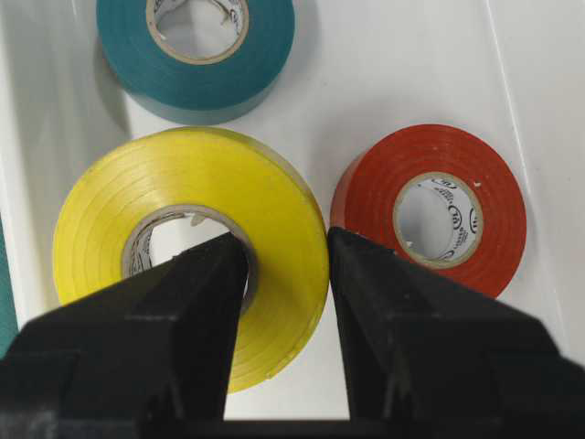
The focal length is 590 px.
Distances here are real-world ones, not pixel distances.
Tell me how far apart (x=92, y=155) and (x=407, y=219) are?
0.406 ft

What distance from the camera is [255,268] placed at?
0.454ft

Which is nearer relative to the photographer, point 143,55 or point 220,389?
point 220,389

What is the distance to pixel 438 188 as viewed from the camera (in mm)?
236

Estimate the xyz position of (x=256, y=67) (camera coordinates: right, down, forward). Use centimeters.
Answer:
(-1.2, -6.0, 22.1)

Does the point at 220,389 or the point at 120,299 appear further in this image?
the point at 220,389

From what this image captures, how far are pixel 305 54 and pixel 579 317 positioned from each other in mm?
155

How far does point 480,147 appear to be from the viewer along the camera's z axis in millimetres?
230

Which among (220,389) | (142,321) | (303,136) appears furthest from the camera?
(303,136)

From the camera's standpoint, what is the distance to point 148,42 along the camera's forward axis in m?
0.215

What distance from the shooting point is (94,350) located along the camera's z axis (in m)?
0.081

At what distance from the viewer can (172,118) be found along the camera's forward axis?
0.225 metres

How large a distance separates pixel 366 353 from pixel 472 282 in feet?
0.357

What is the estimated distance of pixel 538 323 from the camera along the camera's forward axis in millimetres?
85

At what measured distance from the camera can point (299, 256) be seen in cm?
13.7

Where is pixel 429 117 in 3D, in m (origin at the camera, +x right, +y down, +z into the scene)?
(0.059, -0.046, 0.249)

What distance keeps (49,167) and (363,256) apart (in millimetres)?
120

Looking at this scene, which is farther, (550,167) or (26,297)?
(550,167)

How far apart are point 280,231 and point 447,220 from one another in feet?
0.408

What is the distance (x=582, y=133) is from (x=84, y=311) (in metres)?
0.219

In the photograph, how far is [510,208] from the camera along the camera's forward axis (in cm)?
22.9

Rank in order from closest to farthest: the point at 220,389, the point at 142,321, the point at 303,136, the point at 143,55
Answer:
the point at 142,321 < the point at 220,389 < the point at 143,55 < the point at 303,136

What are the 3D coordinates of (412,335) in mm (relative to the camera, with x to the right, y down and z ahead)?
(17, 15, 83)
